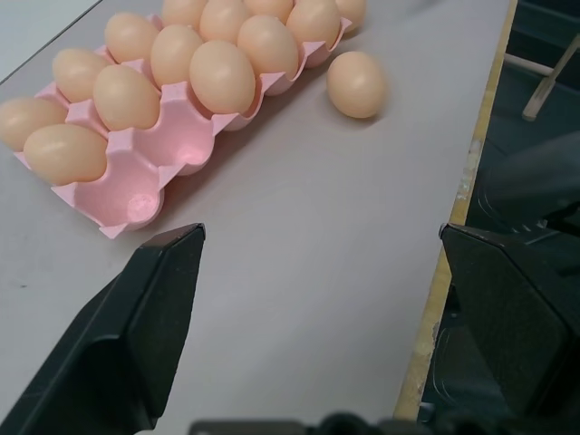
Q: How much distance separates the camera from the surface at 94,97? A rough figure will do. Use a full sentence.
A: As far as I can tell, the surface at 94,97 is 22 cm from the camera.
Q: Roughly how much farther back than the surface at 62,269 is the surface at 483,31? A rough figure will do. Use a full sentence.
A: Behind the surface at 62,269, at a greater camera distance, sits the surface at 483,31, by 8 cm.
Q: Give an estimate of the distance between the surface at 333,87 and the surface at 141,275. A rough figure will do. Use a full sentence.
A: The direct distance between the surface at 333,87 and the surface at 141,275 works out to 20 cm.
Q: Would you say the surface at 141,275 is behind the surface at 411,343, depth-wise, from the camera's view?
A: no
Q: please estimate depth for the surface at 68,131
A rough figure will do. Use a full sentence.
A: The distance between the lens and the surface at 68,131 is 21 cm.
